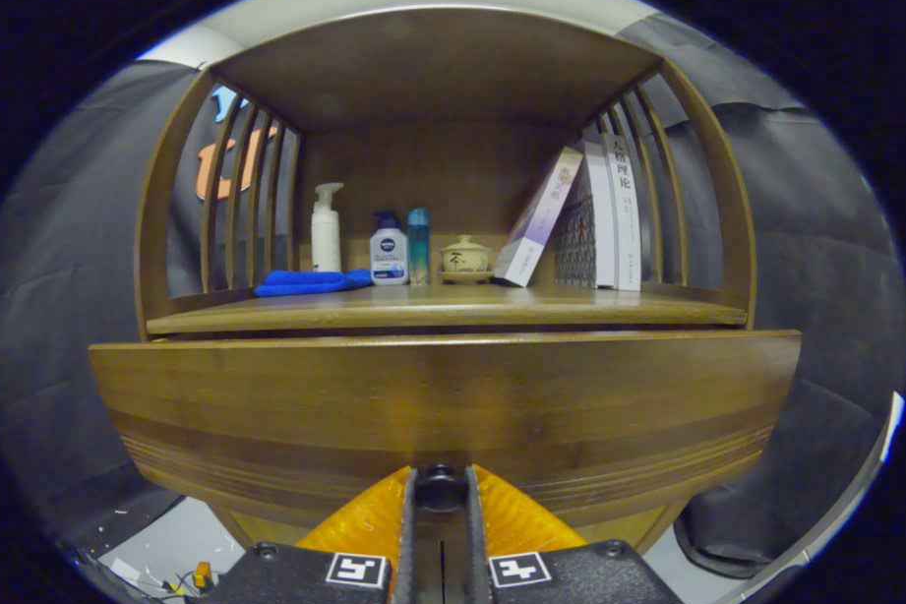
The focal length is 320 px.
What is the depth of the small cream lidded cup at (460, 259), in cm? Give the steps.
Real span ≈ 7.3 cm
Edge pixels: (442, 259), (491, 259)
Apparent span = 491 - 442 = 49 px
Distance = focal length · real span / apparent span = 320 · 7.3 / 49 = 47.7 cm
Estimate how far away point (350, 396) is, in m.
0.141
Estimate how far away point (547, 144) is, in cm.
45.0
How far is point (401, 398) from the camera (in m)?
0.140
